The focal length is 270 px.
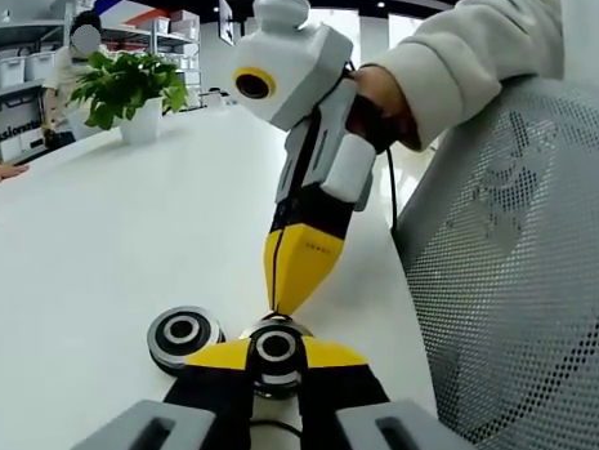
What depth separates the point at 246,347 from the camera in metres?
0.098

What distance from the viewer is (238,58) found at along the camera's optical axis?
139mm

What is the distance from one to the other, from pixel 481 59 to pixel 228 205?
0.304m

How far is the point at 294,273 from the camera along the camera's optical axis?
0.129 metres

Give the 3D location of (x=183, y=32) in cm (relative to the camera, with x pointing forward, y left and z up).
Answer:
(311.2, 174.7, 293.8)

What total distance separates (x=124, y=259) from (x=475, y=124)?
34.6 cm

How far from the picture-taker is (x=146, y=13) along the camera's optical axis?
2.555 metres

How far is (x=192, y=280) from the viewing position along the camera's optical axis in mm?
191

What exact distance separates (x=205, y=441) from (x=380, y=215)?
27.3 centimetres

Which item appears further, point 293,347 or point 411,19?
point 411,19

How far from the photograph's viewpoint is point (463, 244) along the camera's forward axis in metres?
0.185

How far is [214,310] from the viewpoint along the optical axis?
167 millimetres

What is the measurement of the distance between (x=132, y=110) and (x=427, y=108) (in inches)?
28.68

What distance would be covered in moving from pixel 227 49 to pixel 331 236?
5.657 meters

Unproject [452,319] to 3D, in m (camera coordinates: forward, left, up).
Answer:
(0.159, -0.107, -0.066)

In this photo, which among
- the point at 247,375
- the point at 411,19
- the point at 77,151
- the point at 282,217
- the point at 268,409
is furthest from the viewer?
the point at 411,19

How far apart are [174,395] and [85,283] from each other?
17.9 centimetres

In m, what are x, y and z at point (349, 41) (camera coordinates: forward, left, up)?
(0.139, -0.033, 0.113)

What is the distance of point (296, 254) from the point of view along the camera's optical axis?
0.127 m

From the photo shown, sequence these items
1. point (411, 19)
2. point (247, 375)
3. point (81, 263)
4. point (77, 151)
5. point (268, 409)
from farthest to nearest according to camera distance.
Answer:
point (411, 19) → point (77, 151) → point (81, 263) → point (268, 409) → point (247, 375)

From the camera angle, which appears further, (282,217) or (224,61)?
(224,61)

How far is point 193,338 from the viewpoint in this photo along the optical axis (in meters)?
0.123

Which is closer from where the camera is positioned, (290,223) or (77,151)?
(290,223)
